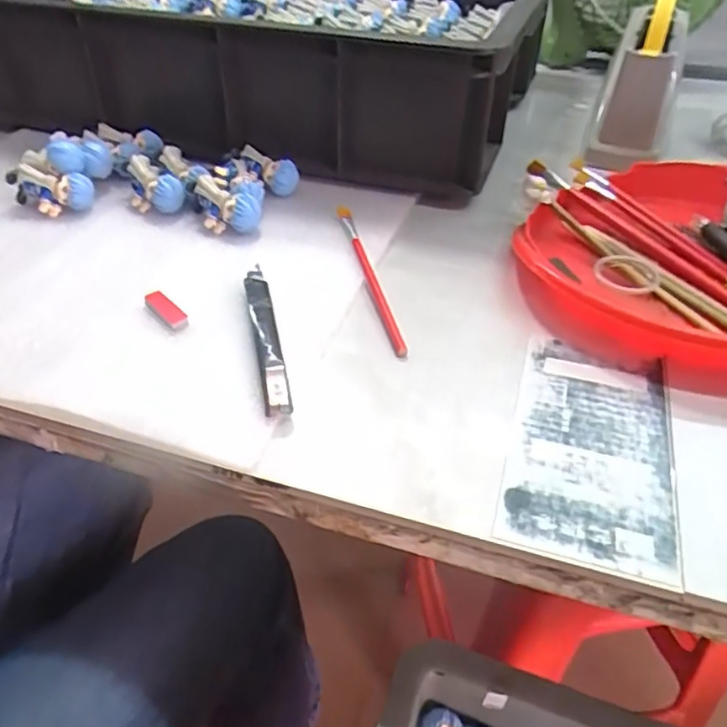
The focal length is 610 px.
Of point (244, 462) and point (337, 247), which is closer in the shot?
point (244, 462)

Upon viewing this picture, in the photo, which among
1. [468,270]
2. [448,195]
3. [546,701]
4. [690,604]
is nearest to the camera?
[690,604]

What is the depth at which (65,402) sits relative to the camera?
314 millimetres

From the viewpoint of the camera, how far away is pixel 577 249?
1.497 feet

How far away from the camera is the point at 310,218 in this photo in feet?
1.559

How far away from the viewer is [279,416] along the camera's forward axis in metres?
0.317

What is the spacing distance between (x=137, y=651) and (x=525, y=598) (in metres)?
0.348

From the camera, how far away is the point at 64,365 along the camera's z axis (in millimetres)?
348

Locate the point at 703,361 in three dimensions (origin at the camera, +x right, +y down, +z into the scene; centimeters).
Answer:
(19.9, -0.1, 35.5)

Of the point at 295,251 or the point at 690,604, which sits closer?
the point at 690,604

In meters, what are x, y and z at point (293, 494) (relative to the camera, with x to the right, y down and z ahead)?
(-0.034, 0.064, 0.294)

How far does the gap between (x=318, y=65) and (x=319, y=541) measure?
81.0 cm

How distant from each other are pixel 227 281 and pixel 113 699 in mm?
281

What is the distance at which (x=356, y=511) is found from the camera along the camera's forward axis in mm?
287

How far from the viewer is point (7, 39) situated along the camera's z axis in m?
0.559

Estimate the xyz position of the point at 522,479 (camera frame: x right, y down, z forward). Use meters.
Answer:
(0.077, 0.057, 0.295)

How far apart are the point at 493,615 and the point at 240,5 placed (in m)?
0.740

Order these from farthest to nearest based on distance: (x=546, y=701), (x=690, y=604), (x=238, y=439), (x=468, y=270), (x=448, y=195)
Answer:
(x=448, y=195) > (x=468, y=270) > (x=546, y=701) > (x=238, y=439) > (x=690, y=604)

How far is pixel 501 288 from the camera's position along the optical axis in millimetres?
408

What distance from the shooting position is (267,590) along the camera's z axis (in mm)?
520

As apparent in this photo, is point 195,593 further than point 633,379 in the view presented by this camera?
Yes

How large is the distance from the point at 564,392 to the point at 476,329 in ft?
0.227

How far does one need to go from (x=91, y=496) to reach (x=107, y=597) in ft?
0.282
